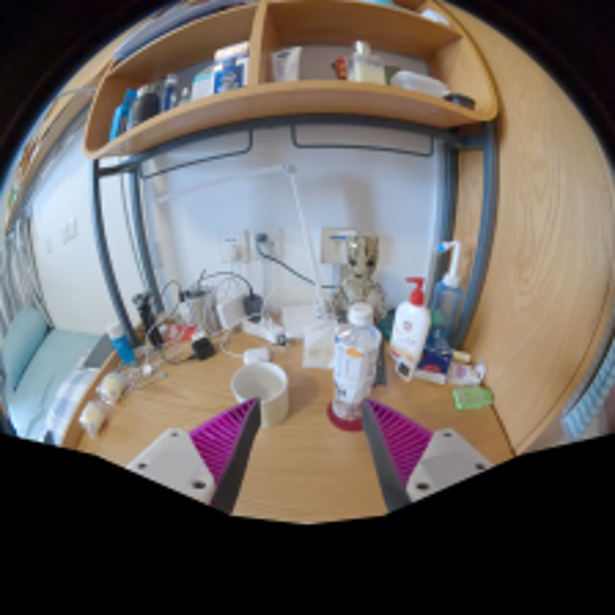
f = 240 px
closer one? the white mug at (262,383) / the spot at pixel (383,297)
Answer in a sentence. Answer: The nearer one is the white mug at (262,383).
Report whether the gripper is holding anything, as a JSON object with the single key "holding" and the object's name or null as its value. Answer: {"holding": null}
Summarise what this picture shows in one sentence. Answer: A fisheye view shows a two-jawed gripper with magenta ribbed pads facing a cluttered wooden desk with a mug, bottles and cables, below a shelf of toiletries and beside a bed.
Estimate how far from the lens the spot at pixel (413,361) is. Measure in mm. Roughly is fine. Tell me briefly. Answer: Somewhere near 452 millimeters.
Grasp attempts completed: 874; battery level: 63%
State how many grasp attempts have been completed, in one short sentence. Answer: 874 grasp attempts have been completed.
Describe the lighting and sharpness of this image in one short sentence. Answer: The scene is brightly and evenly lit, but the image is low in resolution and a little soft.
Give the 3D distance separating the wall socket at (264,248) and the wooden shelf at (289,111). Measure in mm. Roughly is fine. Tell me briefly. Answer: ~350 millimeters
